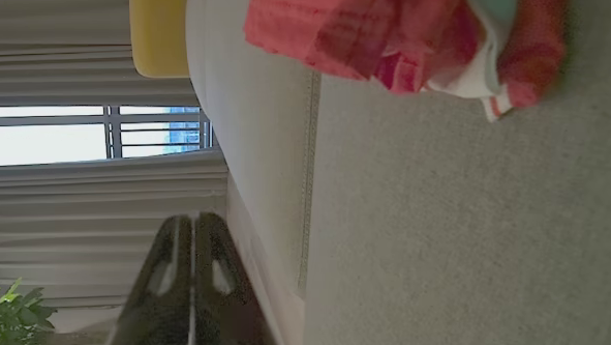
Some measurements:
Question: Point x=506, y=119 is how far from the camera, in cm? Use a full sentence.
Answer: The depth of point x=506, y=119 is 19.1 cm.

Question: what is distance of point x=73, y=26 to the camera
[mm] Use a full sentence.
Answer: Seen from the camera, point x=73, y=26 lies at a depth of 3337 mm.

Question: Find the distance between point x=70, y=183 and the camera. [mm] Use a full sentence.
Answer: Point x=70, y=183 lies at roughly 3689 mm from the camera.

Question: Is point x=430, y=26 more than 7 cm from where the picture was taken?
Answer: Yes

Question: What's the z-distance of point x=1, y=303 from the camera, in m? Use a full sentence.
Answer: Point x=1, y=303 appears at a camera distance of 3.133 m.

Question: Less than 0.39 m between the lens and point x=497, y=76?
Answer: Yes

